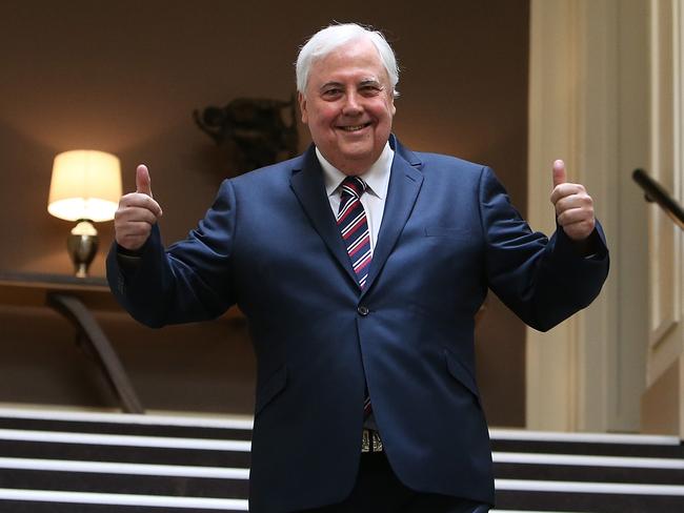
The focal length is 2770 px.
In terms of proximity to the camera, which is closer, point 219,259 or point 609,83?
point 219,259

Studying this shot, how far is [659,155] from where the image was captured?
10.7 m

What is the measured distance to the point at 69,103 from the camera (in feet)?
43.0

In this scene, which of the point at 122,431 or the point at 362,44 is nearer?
the point at 362,44

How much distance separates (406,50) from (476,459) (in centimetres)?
940

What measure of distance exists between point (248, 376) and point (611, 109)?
2162 millimetres

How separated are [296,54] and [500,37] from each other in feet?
3.37

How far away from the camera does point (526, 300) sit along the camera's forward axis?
4.54 meters

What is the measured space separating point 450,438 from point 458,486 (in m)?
0.09

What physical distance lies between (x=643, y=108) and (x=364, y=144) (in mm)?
8564

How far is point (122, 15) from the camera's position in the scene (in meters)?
13.4

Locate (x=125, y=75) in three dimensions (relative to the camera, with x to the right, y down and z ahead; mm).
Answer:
(-1033, -867, 13249)

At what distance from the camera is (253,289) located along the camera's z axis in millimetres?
4599

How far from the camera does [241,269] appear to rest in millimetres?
4645

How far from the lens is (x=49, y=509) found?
24.3 ft

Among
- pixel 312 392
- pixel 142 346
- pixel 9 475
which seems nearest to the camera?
pixel 312 392

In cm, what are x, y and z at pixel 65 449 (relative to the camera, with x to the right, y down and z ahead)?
(-86, 60, 860)

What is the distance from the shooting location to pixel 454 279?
4513 mm

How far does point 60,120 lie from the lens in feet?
42.8

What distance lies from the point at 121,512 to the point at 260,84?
6.16 metres

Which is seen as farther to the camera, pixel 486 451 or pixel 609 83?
pixel 609 83

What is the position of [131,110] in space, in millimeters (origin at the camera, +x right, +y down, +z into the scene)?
(-1002, -692, 13171)

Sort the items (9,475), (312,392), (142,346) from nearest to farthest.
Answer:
(312,392)
(9,475)
(142,346)
